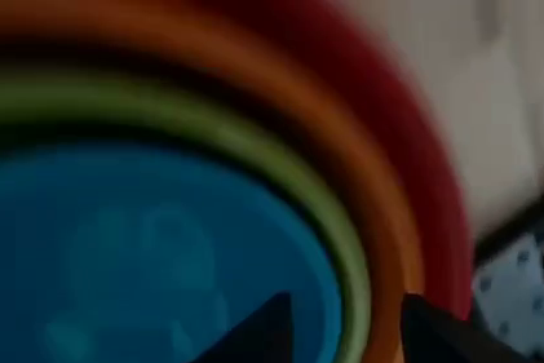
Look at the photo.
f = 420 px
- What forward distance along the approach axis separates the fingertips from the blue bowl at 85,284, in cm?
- 4.7 cm
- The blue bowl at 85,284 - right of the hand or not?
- No
